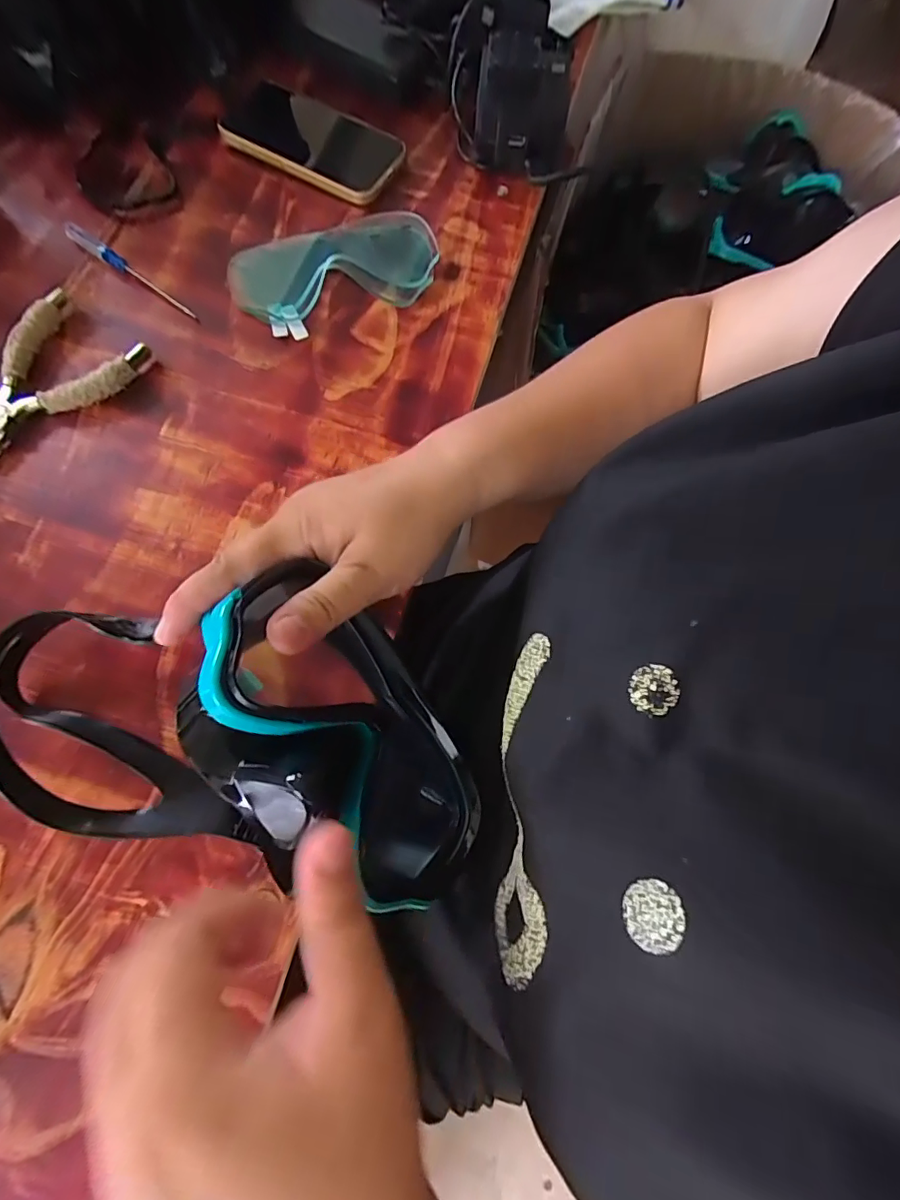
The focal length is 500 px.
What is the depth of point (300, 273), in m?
0.384
